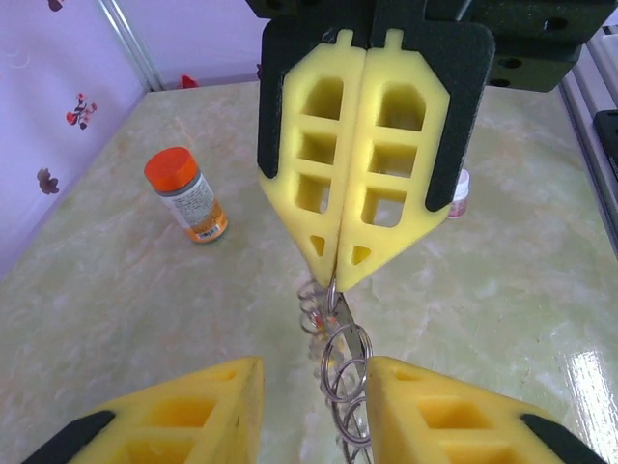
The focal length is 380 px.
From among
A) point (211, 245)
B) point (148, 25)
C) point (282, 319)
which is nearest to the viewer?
point (282, 319)

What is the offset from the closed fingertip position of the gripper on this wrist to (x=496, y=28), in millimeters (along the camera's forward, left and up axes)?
(10, -51, 86)

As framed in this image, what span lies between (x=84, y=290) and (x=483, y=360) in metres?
0.440

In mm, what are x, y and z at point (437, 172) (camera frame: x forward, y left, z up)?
(87, -29, 13)

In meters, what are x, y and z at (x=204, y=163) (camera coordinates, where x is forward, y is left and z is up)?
(0.566, 0.157, 0.101)

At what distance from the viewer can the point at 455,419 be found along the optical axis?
7.3cm

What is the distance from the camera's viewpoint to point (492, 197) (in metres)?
0.414

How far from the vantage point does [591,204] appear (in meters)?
0.382

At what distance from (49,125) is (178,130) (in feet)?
0.627

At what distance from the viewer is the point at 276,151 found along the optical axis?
98 mm

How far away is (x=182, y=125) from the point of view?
0.651 metres

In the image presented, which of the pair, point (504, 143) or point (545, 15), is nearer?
point (545, 15)

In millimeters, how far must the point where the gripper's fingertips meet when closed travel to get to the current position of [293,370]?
263

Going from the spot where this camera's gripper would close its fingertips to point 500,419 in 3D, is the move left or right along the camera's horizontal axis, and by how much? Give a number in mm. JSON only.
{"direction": "right", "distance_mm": 31}

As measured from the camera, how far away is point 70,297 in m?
0.452

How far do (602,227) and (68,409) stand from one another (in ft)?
1.782

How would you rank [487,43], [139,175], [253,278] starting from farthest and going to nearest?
[139,175] > [253,278] > [487,43]

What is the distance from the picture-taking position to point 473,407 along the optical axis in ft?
0.229

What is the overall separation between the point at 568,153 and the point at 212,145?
0.478 m

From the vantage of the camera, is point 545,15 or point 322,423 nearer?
point 545,15

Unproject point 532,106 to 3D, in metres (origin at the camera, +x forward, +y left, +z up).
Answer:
(0.495, -0.294, 0.164)

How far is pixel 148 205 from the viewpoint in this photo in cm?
53.1

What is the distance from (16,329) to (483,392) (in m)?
0.530

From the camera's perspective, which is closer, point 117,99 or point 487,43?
point 487,43

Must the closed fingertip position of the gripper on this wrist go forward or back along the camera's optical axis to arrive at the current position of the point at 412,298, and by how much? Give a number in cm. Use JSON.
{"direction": "forward", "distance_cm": 26.4}

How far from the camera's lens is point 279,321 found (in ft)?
1.226

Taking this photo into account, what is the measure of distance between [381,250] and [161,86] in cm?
83.1
